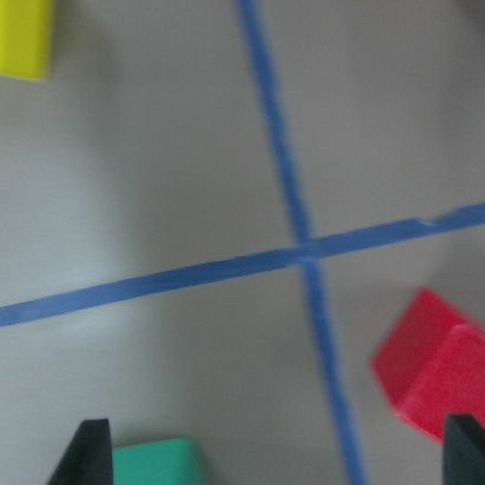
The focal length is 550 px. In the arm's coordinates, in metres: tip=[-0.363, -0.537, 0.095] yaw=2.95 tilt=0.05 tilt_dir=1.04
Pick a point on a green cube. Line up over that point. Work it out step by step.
Green cube: at (158, 473)
Spot straight below the gripper: (260, 317)
Gap right in the picture ~ -0.049 m
Gap up in the picture ~ -0.067 m
Picture right, in the arm's axes = (cos(yaw), sin(yaw)) = (cos(2.95), sin(2.95)) = (-0.982, 0.190)
Picture up, in the arm's axes = (-sin(yaw), cos(yaw)) = (-0.190, -0.982)
Move = gap right * picture right + gap up * picture up = -0.049 * (-0.982, 0.190) + (-0.067) * (-0.190, -0.982) = (0.061, 0.056) m
Target = tip + move = (-0.363, -0.537) + (0.061, 0.056) = (-0.302, -0.481) m
Length of the move = sqrt(0.061**2 + 0.056**2) = 0.083 m
Lined up to begin with (within 0.02 m)? 0.083 >= 0.02, so no
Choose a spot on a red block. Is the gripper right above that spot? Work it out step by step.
Red block: at (440, 366)
Spot straight below the gripper: (260, 317)
Gap right in the picture ~ 0.071 m
Gap up in the picture ~ -0.007 m
Picture right, in the arm's axes = (cos(yaw), sin(yaw)) = (cos(2.95), sin(2.95)) = (-0.982, 0.190)
Picture up, in the arm's axes = (-sin(yaw), cos(yaw)) = (-0.190, -0.982)
Move = gap right * picture right + gap up * picture up = 0.071 * (-0.982, 0.190) + (-0.007) * (-0.190, -0.982) = (-0.068, 0.020) m
Target = tip + move = (-0.363, -0.537) + (-0.068, 0.020) = (-0.431, -0.517) m
Length of the move = sqrt((-0.068)**2 + 0.020**2) = 0.071 m
Lined up (within 0.02 m)? 0.071 >= 0.02, so no
